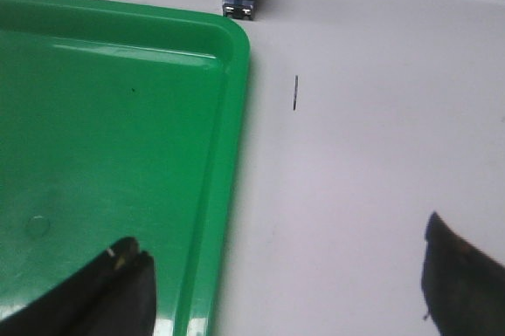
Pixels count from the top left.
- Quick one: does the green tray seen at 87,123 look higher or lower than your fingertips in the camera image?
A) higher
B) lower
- A)
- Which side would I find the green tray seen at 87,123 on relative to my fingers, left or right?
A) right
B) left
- B)
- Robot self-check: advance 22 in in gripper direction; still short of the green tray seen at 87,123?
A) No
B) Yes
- A)
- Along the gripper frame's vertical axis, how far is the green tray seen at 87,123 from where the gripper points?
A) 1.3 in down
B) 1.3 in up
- A)
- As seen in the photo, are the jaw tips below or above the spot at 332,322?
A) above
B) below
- A)
